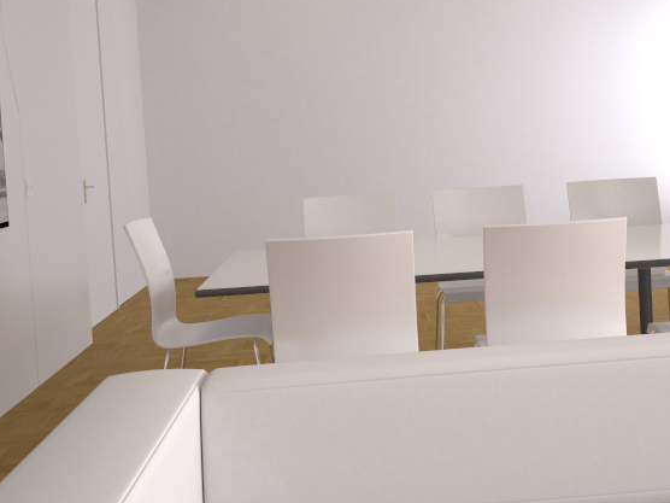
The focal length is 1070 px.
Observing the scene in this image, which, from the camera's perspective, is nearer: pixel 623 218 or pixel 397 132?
pixel 623 218

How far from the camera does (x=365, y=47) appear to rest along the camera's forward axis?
969 centimetres

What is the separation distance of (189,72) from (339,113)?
4.57 feet

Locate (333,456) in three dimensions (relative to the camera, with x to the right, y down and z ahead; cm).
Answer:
(0, 34, 181)

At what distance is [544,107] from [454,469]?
8.28 m

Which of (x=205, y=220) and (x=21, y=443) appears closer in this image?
(x=21, y=443)

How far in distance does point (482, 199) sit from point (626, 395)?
3.71m

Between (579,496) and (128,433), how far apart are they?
2.47 ft

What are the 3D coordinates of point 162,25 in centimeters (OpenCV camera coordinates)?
(-155, -204, 972)

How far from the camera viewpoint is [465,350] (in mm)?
1913

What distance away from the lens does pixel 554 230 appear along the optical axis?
3.39m

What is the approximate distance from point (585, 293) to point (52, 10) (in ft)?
13.7

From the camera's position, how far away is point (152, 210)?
990 cm

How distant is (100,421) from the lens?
1.63 metres

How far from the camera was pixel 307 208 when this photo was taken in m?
5.46

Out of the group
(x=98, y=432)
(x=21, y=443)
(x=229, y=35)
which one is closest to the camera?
(x=98, y=432)

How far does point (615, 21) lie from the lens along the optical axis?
962 centimetres

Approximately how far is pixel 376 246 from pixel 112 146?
5524mm

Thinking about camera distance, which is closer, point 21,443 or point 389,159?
point 21,443

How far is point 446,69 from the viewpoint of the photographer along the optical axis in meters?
9.70

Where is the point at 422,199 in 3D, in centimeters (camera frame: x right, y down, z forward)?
(81, -48, 984)

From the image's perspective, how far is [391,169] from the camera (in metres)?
9.82

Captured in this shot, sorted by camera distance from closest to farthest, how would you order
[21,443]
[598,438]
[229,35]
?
1. [598,438]
2. [21,443]
3. [229,35]
